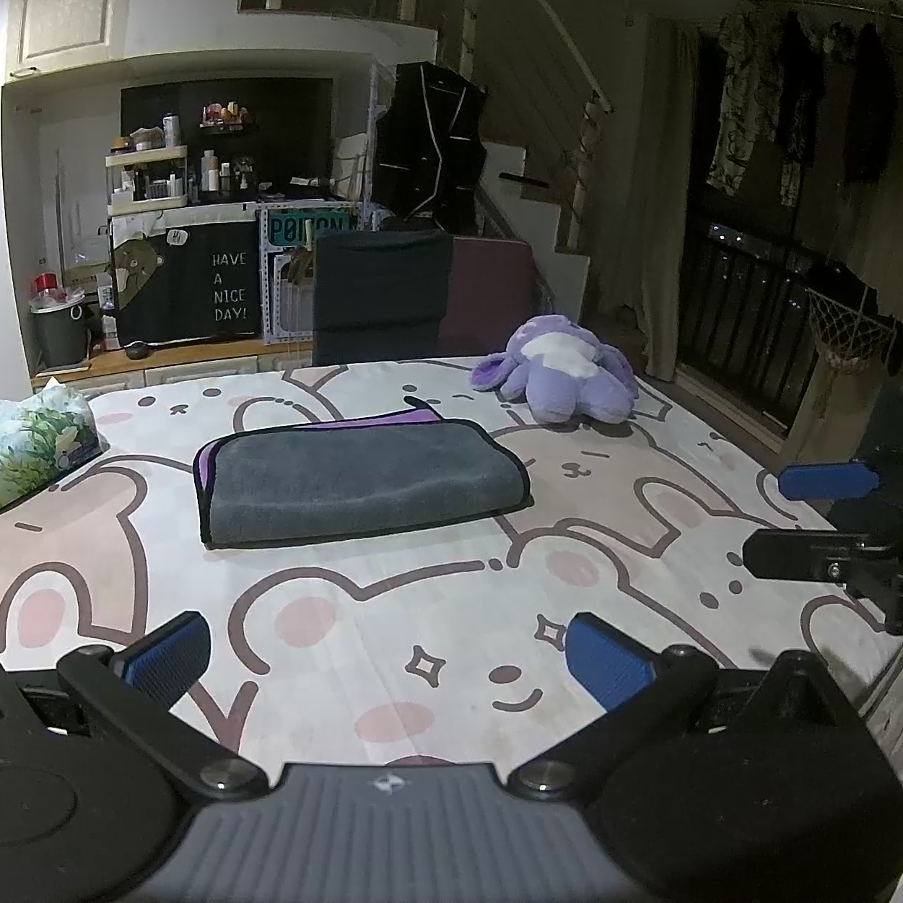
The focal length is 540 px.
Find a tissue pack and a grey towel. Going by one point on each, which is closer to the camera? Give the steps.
Tissue pack: at (18, 452), depth ≈ 43.6 cm
Grey towel: at (361, 481), depth ≈ 50.5 cm
Compare the depths: 43.6 < 50.5
Closer to the camera: tissue pack
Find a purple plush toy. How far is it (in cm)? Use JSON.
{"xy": [563, 380], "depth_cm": 62.9}
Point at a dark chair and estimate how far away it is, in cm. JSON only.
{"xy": [382, 294], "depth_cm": 132.8}
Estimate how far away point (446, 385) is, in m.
0.726
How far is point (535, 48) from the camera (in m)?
1.705
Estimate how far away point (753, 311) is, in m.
2.308
